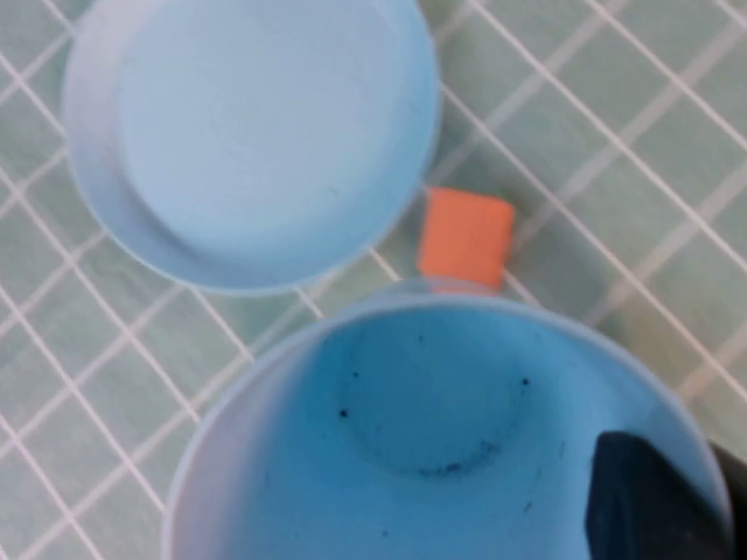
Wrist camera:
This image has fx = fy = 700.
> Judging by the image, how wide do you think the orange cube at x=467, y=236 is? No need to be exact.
4 centimetres
